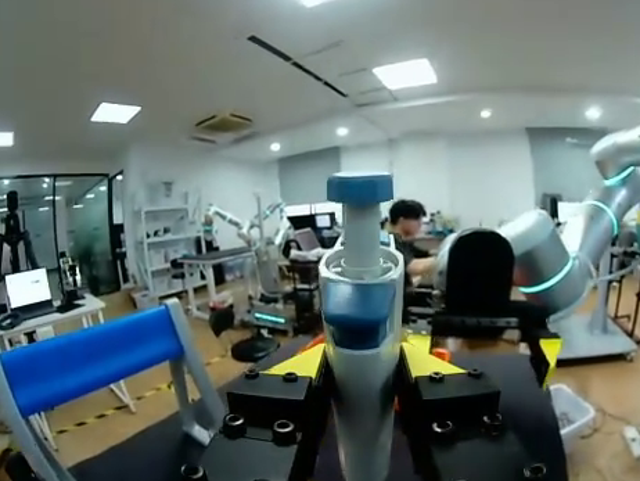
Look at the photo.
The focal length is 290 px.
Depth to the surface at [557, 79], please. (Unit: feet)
7.2 ft
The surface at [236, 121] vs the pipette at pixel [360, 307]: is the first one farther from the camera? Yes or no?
Yes
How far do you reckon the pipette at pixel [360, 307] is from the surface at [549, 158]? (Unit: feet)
18.5 ft
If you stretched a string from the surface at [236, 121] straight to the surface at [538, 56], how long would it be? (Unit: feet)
13.0 ft
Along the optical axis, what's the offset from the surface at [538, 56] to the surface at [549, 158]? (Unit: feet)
6.5 ft
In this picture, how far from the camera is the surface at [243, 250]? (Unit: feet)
12.5 ft
